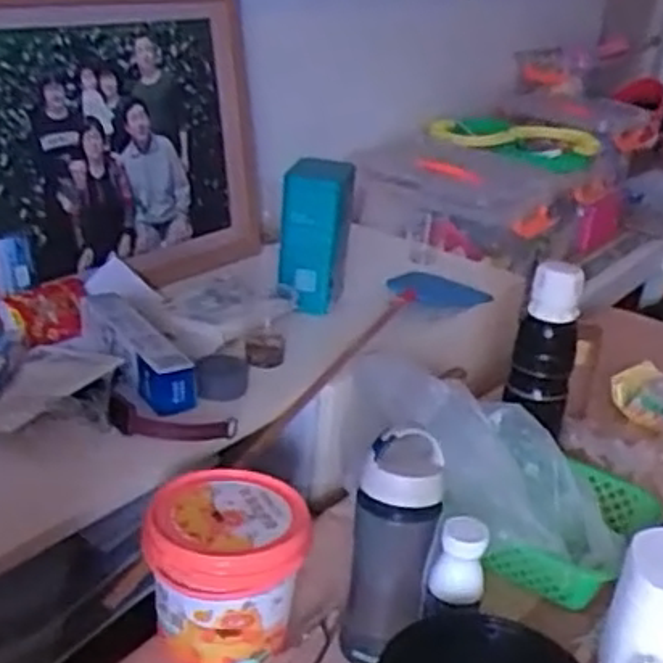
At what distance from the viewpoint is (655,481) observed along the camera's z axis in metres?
1.012

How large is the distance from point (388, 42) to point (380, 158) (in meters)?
0.242

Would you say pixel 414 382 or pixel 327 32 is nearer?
pixel 414 382

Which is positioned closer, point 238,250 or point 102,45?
point 102,45

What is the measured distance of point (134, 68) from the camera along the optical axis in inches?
44.63

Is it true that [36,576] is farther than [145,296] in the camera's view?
No

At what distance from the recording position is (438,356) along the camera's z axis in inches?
48.60

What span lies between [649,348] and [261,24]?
788mm

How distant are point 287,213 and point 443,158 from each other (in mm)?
581

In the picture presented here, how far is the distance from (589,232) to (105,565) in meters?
1.404

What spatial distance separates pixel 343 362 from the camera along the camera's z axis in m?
0.998

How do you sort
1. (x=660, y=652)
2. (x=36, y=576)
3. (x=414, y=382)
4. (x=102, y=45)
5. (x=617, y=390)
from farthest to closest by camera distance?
(x=617, y=390) > (x=102, y=45) > (x=414, y=382) > (x=36, y=576) > (x=660, y=652)

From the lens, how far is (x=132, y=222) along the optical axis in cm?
115.3

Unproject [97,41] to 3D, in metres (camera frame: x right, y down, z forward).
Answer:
(-0.280, -0.347, 1.082)

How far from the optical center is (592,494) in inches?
37.32

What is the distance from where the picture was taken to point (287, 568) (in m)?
0.689

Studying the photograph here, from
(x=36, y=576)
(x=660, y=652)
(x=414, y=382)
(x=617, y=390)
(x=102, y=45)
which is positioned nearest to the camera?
(x=660, y=652)

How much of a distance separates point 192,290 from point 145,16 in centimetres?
34.4

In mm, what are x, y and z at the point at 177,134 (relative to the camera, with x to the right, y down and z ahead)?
(-208, -266, 1222)

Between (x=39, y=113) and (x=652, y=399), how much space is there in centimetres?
83.1

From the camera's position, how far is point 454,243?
1.416 m

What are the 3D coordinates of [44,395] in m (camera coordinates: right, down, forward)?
(-0.277, 0.061, 0.863)

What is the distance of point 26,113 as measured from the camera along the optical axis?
40.16 inches
